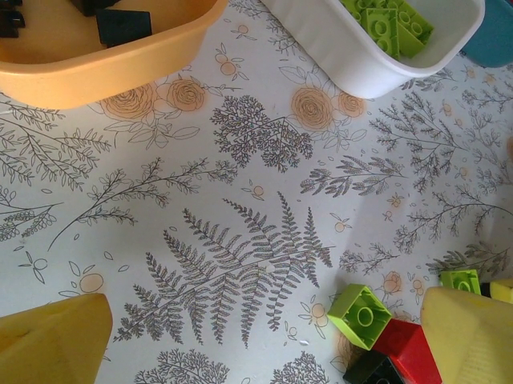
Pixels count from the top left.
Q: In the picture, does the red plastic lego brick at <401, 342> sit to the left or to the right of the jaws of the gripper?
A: Right.
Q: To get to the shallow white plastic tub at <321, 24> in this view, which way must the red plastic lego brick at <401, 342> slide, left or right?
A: Left.
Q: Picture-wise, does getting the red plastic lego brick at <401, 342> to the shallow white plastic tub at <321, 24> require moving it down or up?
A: Up.
